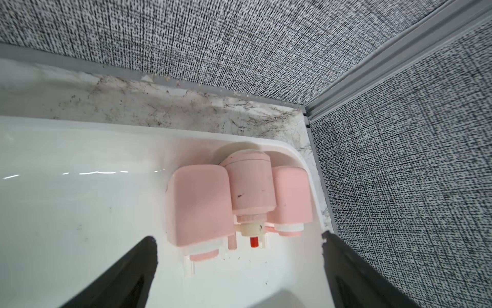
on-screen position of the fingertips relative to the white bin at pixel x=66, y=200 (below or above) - below
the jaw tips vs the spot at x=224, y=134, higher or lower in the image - lower
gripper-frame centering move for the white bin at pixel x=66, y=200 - left 17.6 cm, then down 3.2 cm
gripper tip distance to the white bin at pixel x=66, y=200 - 19.2 cm
